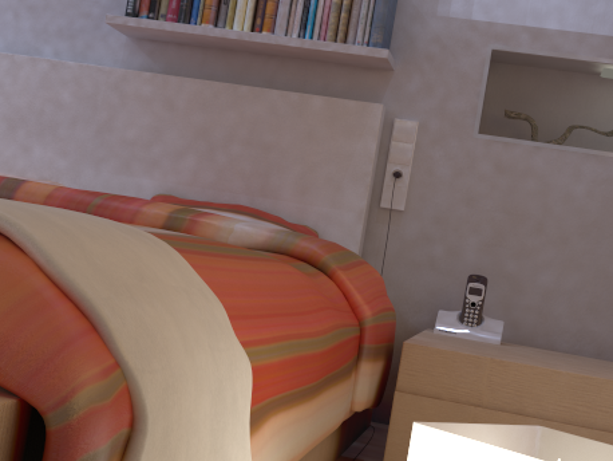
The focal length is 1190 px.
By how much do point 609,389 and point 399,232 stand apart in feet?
3.82

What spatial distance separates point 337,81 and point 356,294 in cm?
131

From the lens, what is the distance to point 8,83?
3.95 metres

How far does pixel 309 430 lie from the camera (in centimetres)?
201

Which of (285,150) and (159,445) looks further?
(285,150)

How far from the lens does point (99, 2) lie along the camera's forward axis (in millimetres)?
4012

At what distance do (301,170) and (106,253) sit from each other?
262 cm

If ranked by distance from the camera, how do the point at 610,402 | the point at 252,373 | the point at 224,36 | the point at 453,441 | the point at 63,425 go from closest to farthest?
the point at 63,425
the point at 453,441
the point at 252,373
the point at 610,402
the point at 224,36

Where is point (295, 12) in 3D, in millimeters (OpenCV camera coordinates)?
(-37, -678, 3700)

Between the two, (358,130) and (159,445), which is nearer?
(159,445)

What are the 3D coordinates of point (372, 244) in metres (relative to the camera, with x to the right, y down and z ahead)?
(0.21, 0.04, 3.82)

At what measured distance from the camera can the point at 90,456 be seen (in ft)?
3.00

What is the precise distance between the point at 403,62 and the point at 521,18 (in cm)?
39

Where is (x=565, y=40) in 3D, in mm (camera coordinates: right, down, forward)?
(803, -590, 3747)

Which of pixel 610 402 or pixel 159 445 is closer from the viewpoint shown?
pixel 159 445

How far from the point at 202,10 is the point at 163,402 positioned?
282 centimetres

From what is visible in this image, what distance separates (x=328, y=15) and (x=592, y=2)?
2.69 feet

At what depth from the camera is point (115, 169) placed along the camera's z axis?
387 cm

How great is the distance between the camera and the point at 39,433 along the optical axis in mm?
963

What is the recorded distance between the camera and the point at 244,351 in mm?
1463

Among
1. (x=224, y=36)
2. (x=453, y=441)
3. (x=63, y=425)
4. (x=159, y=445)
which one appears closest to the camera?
(x=63, y=425)

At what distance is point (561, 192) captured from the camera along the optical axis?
3728 mm

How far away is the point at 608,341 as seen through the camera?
12.1 feet
